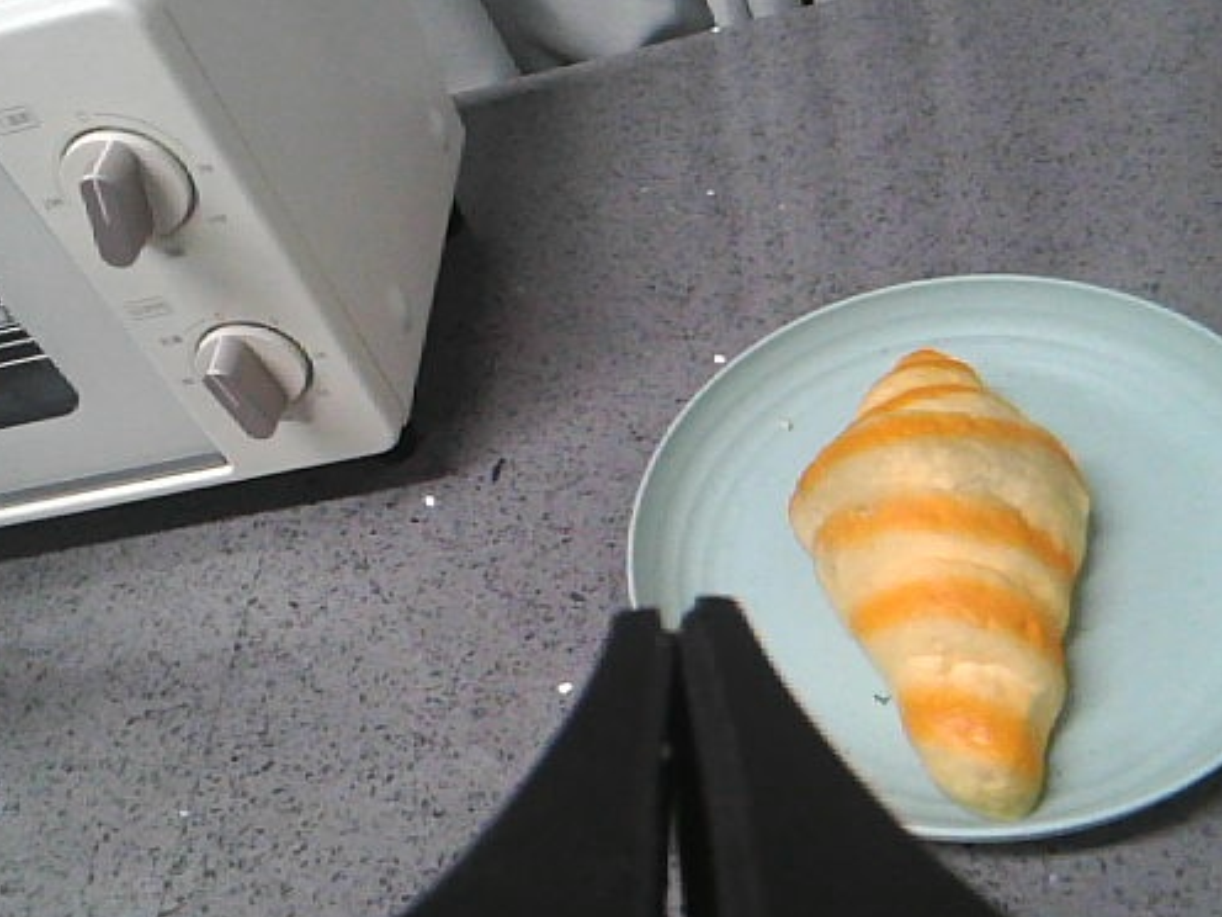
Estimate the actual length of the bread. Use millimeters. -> about 112 mm
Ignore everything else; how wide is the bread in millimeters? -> about 74 mm
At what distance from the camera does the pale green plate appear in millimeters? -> about 348 mm
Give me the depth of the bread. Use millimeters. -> about 325 mm
